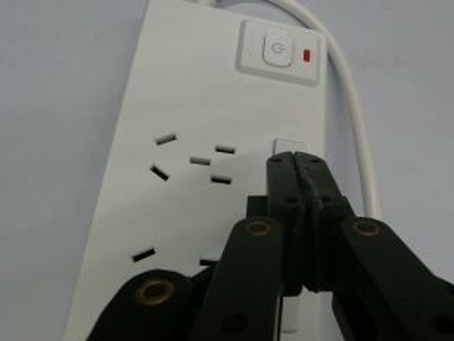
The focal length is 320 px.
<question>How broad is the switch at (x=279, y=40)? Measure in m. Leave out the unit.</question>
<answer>0.013</answer>
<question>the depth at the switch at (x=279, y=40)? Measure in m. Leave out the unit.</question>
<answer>0.146</answer>
